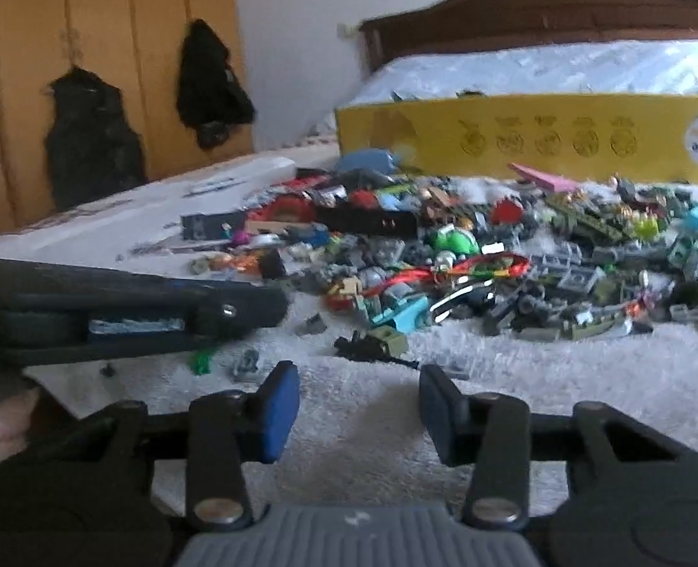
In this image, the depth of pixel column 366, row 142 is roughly 1.8 feet.
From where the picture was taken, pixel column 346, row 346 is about 0.7 feet away.
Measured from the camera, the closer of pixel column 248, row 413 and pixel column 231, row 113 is pixel column 248, row 413.
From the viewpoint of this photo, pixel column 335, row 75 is 8.3 feet away.
